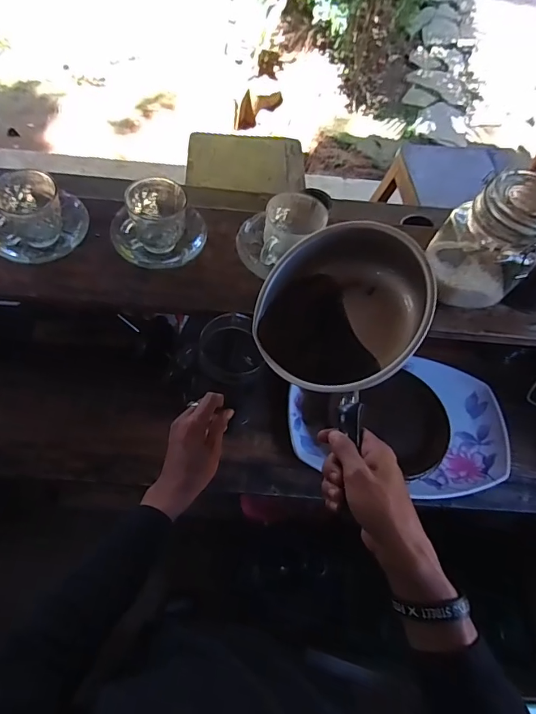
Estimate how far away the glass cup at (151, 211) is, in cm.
58.7
